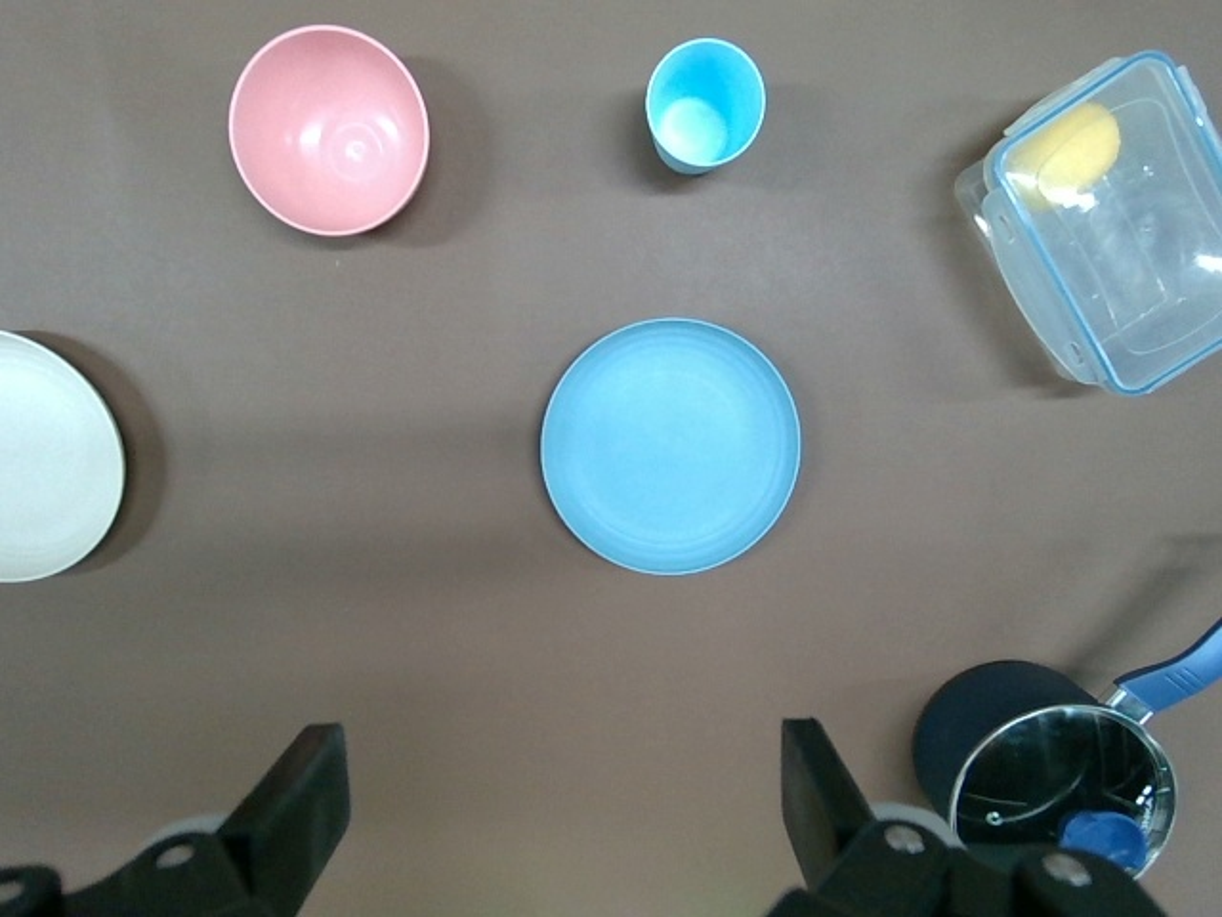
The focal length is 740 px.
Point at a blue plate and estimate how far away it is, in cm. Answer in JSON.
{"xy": [671, 444], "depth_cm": 59.0}
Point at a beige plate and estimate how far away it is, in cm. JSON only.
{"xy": [50, 455], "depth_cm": 56.4}
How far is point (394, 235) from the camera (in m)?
0.565
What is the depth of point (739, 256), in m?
0.570
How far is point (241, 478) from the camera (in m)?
0.593
